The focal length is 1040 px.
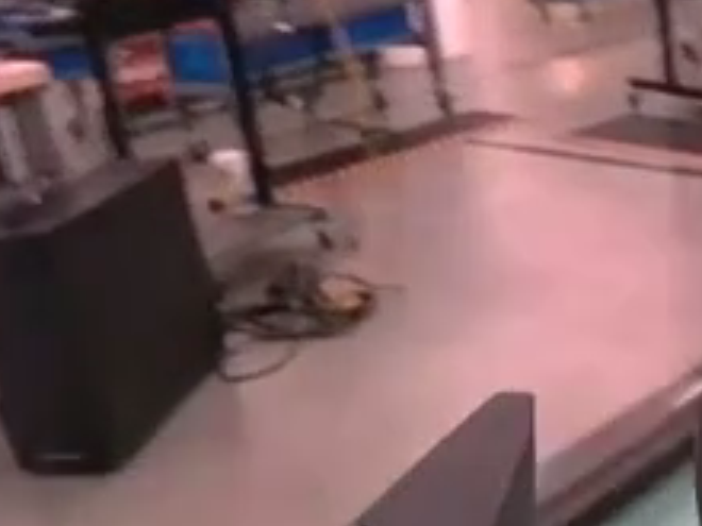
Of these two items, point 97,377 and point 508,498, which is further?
point 97,377

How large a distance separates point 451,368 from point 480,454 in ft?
8.13

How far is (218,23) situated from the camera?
3.31 meters

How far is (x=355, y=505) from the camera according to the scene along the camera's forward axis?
205.6 cm

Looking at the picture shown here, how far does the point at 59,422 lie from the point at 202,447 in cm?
30.8

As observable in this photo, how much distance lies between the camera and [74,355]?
7.362 ft

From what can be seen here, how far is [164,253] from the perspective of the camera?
255.8cm

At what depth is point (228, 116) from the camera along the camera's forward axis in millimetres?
3914

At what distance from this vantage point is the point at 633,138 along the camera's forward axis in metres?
4.15

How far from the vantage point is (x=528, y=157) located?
4184 millimetres

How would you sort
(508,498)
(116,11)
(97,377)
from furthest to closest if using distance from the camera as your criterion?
(116,11)
(97,377)
(508,498)

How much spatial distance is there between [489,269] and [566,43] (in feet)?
10.20

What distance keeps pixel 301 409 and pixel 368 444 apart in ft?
0.88

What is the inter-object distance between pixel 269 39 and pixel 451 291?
1166 mm

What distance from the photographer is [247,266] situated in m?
3.42

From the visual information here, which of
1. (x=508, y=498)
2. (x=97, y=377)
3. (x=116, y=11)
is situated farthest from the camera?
(x=116, y=11)

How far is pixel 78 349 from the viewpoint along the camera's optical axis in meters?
2.24

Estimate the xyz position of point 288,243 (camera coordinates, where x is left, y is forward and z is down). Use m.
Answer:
(0.193, 3.599, -0.064)

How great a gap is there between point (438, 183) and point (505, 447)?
13.089ft

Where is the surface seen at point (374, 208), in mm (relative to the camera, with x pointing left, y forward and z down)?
(-105, 3873, -200)

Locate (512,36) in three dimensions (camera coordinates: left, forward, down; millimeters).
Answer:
(-941, 5885, -1304)

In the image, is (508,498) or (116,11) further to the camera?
(116,11)
